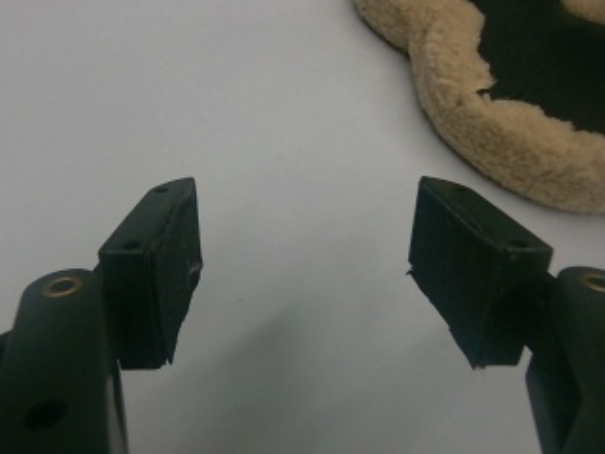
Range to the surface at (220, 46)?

20.5 cm.

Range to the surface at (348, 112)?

18.8 cm.

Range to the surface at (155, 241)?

7.5 cm.

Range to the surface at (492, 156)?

17.3 cm.

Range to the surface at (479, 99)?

17.2 cm.

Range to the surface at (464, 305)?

8.7 cm.

